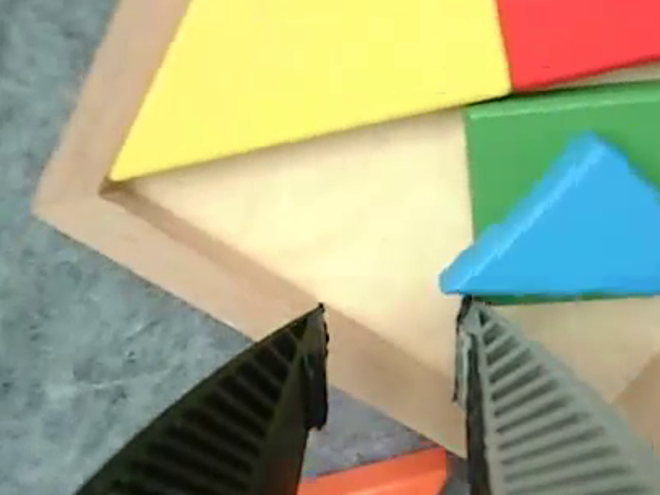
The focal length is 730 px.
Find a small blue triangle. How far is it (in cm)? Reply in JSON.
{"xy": [592, 231], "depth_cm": 11.7}
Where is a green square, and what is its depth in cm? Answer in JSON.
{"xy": [518, 133], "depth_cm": 11.6}
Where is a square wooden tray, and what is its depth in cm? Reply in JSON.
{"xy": [347, 223], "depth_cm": 13.3}
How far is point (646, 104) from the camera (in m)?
0.113
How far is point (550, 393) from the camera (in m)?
0.100
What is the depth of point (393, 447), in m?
0.152
